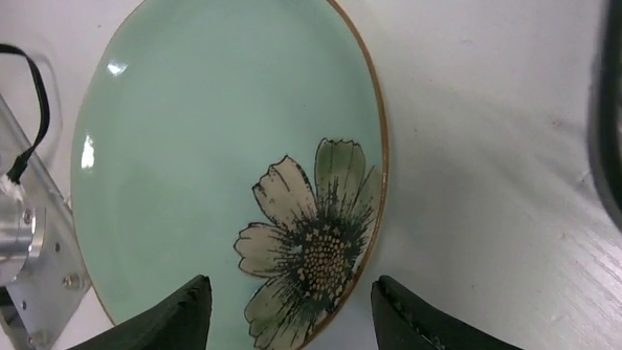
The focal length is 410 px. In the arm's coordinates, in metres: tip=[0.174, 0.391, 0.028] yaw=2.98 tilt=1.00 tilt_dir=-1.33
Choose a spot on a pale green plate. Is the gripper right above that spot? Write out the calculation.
Pale green plate: at (229, 149)
Where the gripper would land: (322, 279)
Gap right in the image ≈ -0.055 m
Gap up in the image ≈ 0.061 m
Image right, in the arm's axes = (cos(yaw), sin(yaw)) = (cos(2.98), sin(2.98)) = (-0.987, 0.161)
Image up, in the arm's axes = (-sin(yaw), cos(yaw)) = (-0.161, -0.987)
Move = gap right · image right + gap up · image up = -0.055 · (-0.987, 0.161) + 0.061 · (-0.161, -0.987) = (0.044, -0.069) m
Goal = tip + move = (0.174, 0.391) + (0.044, -0.069) = (0.218, 0.322) m
Distance to move = √(0.044² + (-0.069)²) = 0.082 m
Lined up (within 0.02 m)? 0.082 ≥ 0.02, so no
